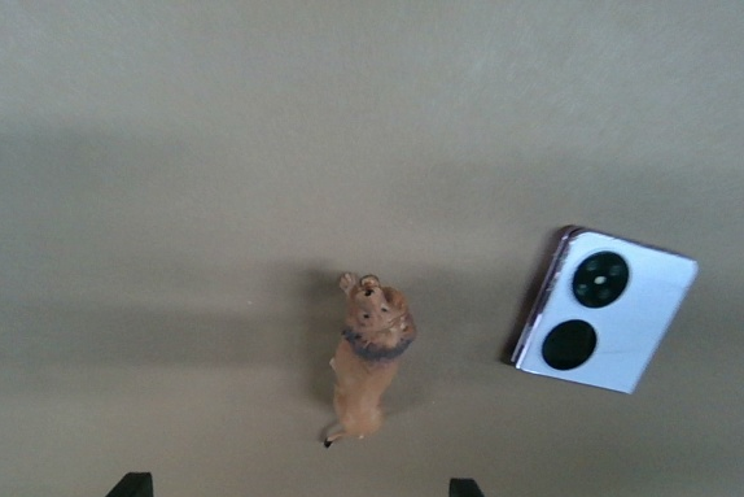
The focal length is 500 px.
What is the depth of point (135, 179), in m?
0.256
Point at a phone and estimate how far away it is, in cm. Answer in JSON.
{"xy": [609, 297], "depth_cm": 27.1}
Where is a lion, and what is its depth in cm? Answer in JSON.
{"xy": [379, 331], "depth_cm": 21.5}
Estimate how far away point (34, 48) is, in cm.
23.2
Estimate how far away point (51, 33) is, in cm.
23.0
